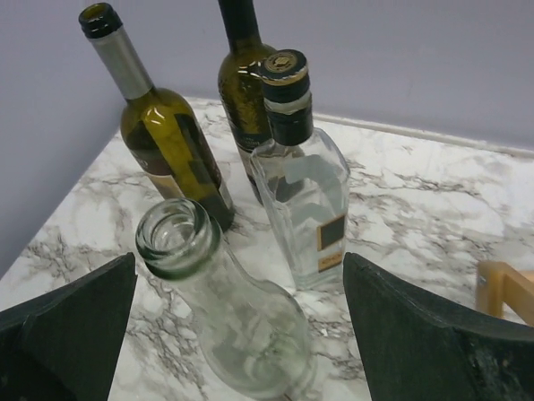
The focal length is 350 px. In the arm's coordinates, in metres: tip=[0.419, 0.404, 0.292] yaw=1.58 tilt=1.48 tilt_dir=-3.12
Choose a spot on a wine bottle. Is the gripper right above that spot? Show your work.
Wine bottle: pixel (162, 135)
Spot straight below the gripper: (238, 263)
Gap right in the picture ~ -0.091 m
Gap up in the picture ~ 0.179 m
Picture right, in the arm's axes = (cos(yaw), sin(yaw)) = (cos(1.58), sin(1.58)) = (-0.009, 1.000)
Picture up, in the arm's axes = (-sin(yaw), cos(yaw)) = (-1.000, -0.009)
Move = gap right * picture right + gap up * picture up = -0.091 * (-0.009, 1.000) + 0.179 * (-1.000, -0.009) = (-0.178, -0.093) m
Goal = tip + move = (0.419, 0.404) + (-0.178, -0.093) = (0.241, 0.311) m
Distance to move = sqrt((-0.178)**2 + (-0.093)**2) = 0.201 m
Lined up (within 0.02 m)? 0.201 >= 0.02, so no
